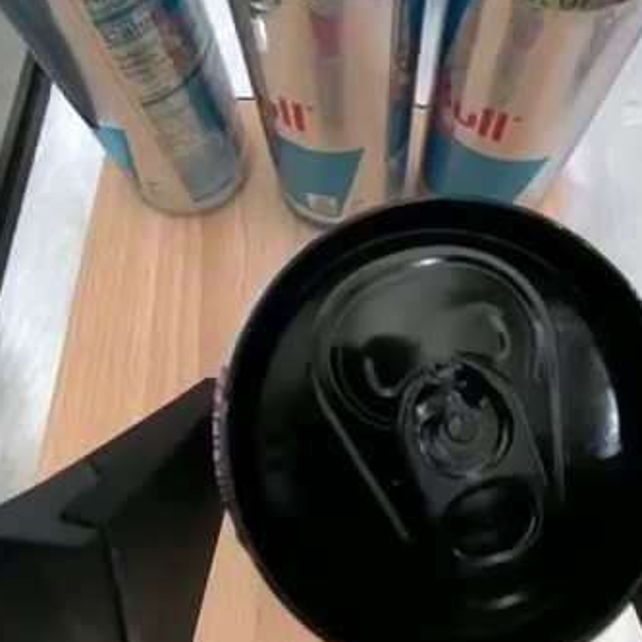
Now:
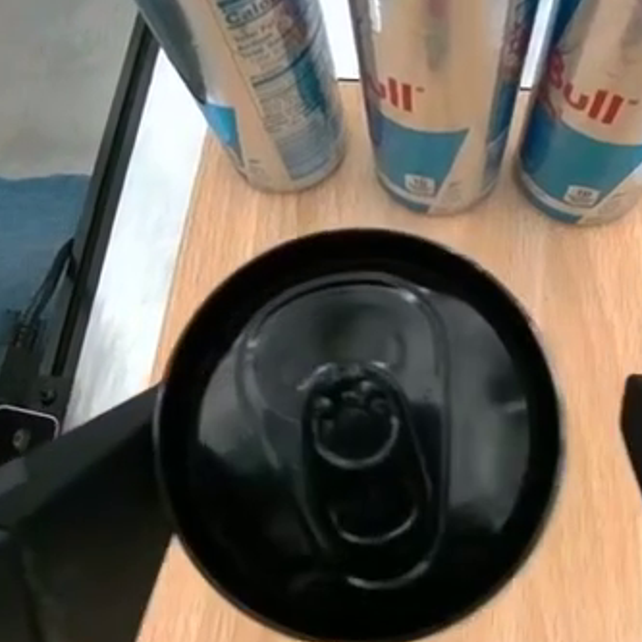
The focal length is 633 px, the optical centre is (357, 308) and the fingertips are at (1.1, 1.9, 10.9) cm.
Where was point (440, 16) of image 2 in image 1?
[325, 36]
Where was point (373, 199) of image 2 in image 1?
[279, 219]
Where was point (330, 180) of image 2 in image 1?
[235, 200]
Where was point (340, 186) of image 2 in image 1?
[245, 206]
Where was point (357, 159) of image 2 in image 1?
[261, 178]
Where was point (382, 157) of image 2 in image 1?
[283, 176]
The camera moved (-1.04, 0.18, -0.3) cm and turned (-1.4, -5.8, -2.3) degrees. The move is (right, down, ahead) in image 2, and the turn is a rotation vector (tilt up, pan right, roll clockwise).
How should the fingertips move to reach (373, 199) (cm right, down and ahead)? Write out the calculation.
Same point in image 1: (279, 219)
Lens distortion: small
With the camera's turn undone = (279, 219) rotated by (1.4, 5.8, 2.3) degrees = (347, 202)
Parallax in x = 347 − 373 = -26 px
Pixels from centre = 347 − 357 = -10 px
Depth = (focal length × move right − pixels from centre × move ahead) / parallax = (633 × (-1.04) − (-10) × (-0.3)) / (-26) = (-658.32 − 3) / (-26) = -661.32 / (-26) = 25.4 cm
Right of the camera = (x − centre x) × depth / focal length = (373 − 357) × 25.4 / 633 = 0.6 cm
Down from the camera = (y − centre y) × depth / focal length = (199 − 308) × 25.4 / 633 = -4.4 cm
Offset = (right, down, depth) − fingertips = (0.6, -4.4, 25.4) − (1.1, 1.9, 10.9) = (-0.5, -6.3, 14.5) cm
Between the fingers? no
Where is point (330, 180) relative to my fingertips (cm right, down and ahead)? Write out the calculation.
Same point in image 1: (235, 200)
Lens distortion: small
With the camera's turn undone = (235, 200) rotated by (1.4, 5.8, 2.3) degrees = (305, 182)
Parallax in x = 305 − 330 = -25 px
Pixels from centre = 305 − 357 = -52 px
Depth = (focal length × move right − pixels from centre × move ahead) / parallax = (633 × (-1.04) − (-52) × (-0.3)) / (-25) = (-658.32 − 15.6) / (-25) = -673.92 / (-25) = 27.0 cm
Right of the camera = (x − centre x) × depth / focal length = (330 − 357) × 27.0 / 633 = -1.2 cm
Down from the camera = (y − centre y) × depth / focal length = (180 − 308) × 27.0 / 633 = -5.5 cm
Offset = (right, down, depth) − fingertips = (-1.2, -5.5, 27.0) − (1.1, 1.9, 10.9) = (-2.3, -7.4, 16.1) cm
Between the fingers? no
